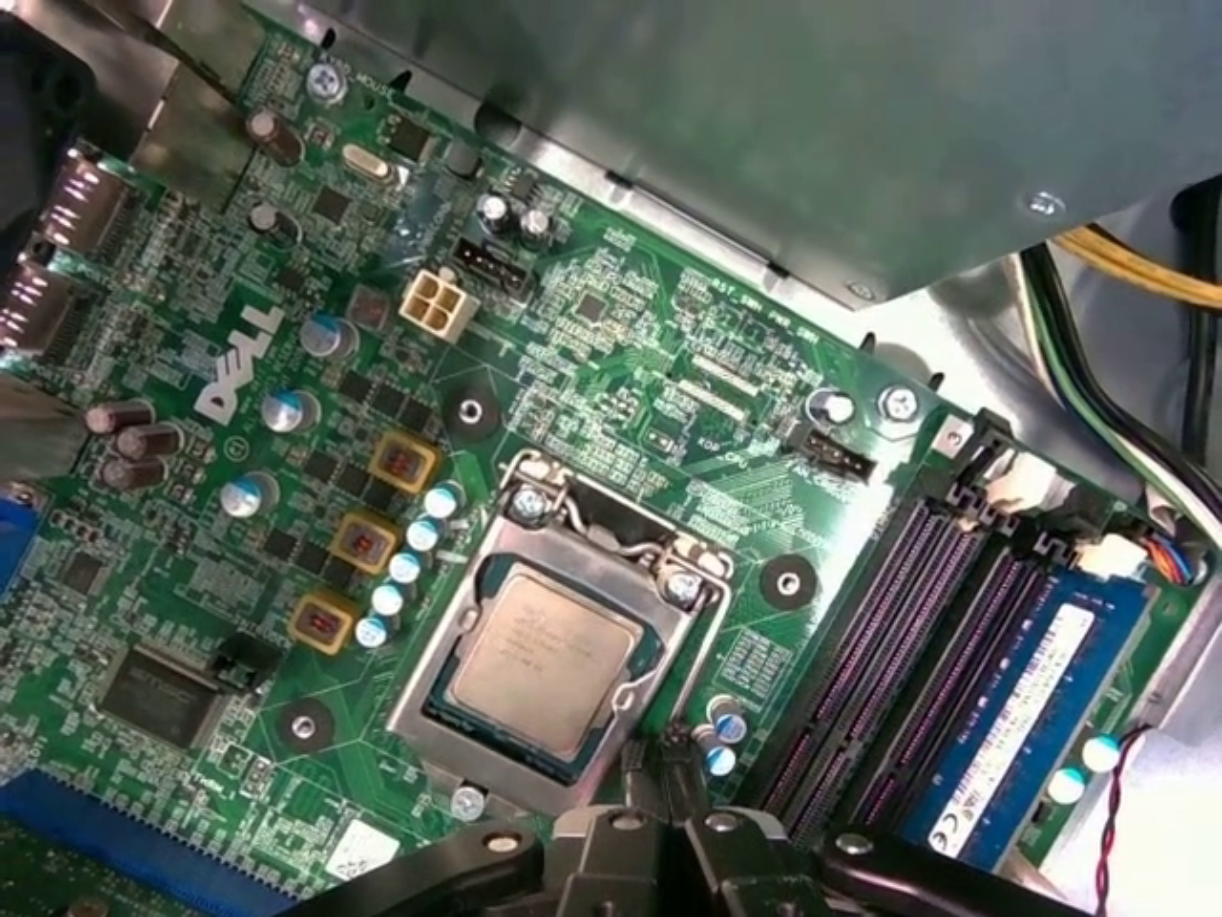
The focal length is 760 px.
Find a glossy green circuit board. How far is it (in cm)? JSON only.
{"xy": [638, 363], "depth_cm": 15.6}
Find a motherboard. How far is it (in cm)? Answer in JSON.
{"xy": [461, 488], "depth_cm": 15.5}
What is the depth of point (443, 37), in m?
0.137
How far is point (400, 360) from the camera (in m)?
0.154
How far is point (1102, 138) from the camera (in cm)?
7.4
